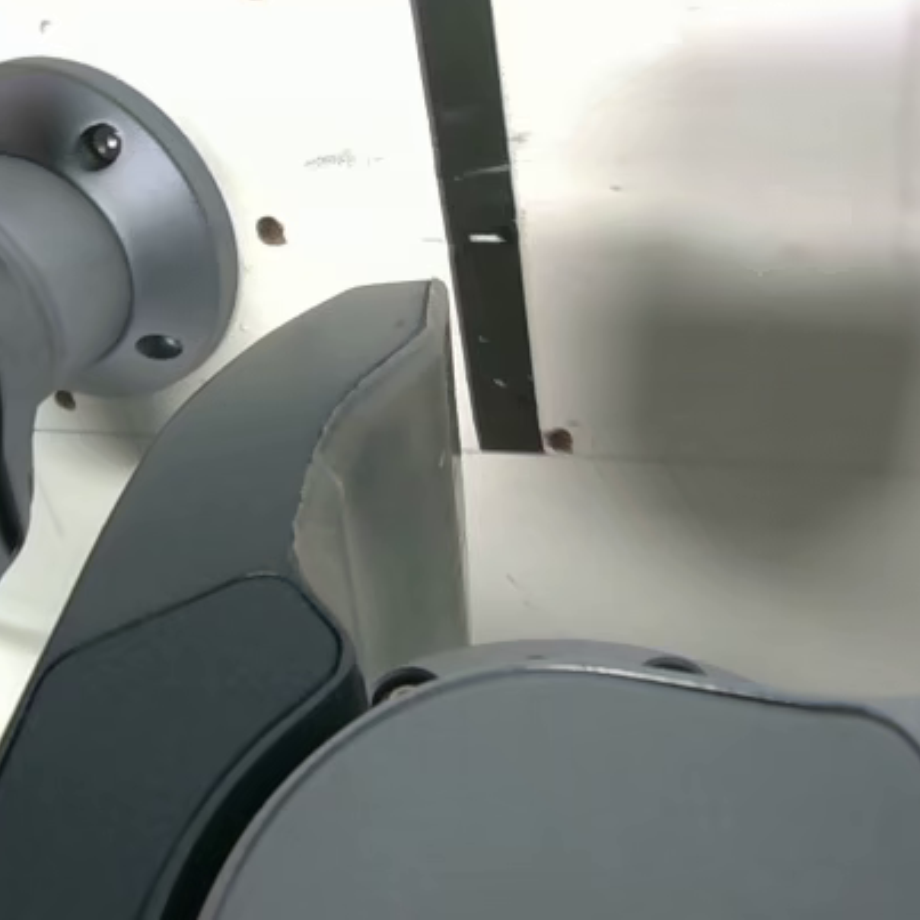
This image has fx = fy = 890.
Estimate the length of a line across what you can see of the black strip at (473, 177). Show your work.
Real size ≈ 1.9 cm
Endpoints: (440, 182), (510, 173)
Size in the image = √((510 - 440)² + (182 - 173)²) = 71 px
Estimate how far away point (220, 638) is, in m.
0.070
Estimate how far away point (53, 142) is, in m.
0.238
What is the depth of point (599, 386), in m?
0.252
